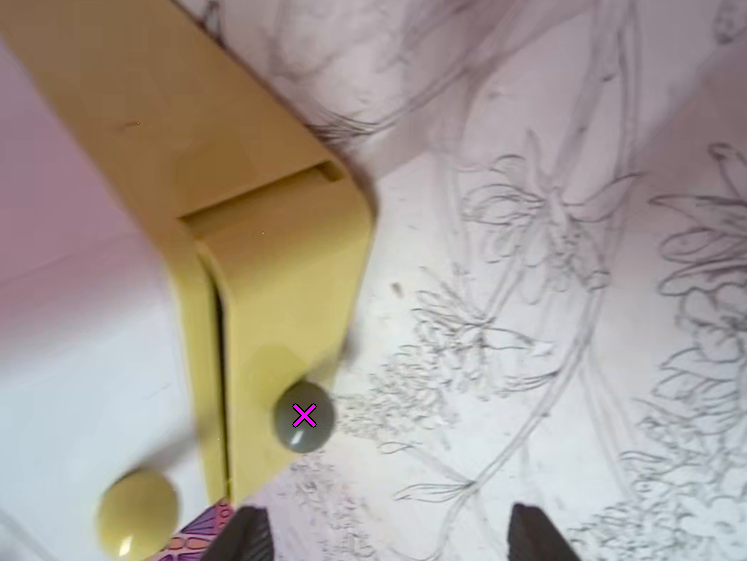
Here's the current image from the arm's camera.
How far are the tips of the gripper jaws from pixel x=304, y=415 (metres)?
0.117 meters.
